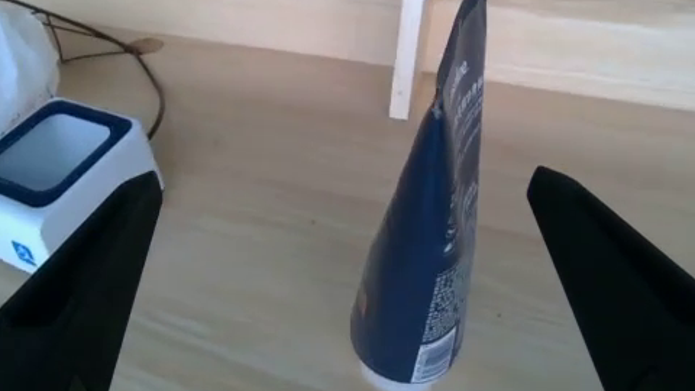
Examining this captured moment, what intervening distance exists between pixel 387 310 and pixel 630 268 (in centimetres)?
11.3

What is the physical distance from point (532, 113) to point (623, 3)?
0.379 feet

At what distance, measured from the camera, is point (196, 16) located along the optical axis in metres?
0.575

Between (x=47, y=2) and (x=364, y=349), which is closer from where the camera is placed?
(x=364, y=349)

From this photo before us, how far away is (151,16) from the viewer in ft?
1.951

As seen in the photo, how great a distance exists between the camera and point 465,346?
0.287 meters

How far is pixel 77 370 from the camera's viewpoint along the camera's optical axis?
0.073 metres

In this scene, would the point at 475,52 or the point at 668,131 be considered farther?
the point at 668,131

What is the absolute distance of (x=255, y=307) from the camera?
0.301m

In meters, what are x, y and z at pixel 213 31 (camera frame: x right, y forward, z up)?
(-0.166, 0.580, 0.202)

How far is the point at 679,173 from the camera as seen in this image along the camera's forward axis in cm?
40.9

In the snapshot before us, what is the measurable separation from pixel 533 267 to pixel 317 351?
0.159 metres

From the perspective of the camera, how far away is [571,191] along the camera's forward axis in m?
0.110

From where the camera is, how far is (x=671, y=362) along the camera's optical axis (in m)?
0.079

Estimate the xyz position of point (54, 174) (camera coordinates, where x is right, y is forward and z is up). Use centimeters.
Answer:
(-19.3, 29.9, 1.4)

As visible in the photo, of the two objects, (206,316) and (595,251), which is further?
(206,316)

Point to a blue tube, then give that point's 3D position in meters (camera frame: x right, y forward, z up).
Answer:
[433,246], at (0.028, 0.159, -0.017)

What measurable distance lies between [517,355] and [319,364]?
0.116m
